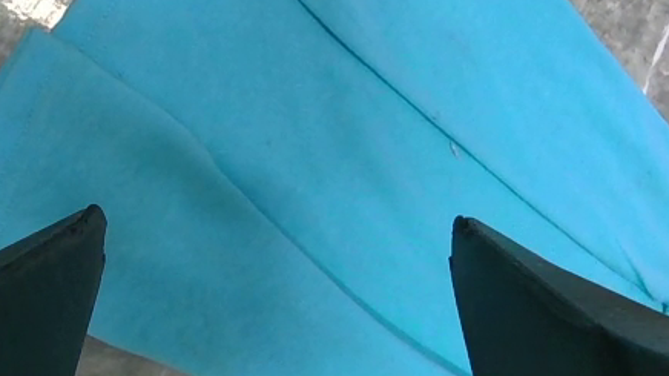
How far in the gripper's pointing direction does the cloth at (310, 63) lie beyond the fingertips? Reply in plain English.
Answer:
About 11.0cm along the axis.
How far apart sideways are the gripper tips and the cloth, and in what direction? Reply in plain English.
Answer:
0.9cm right, approximately.
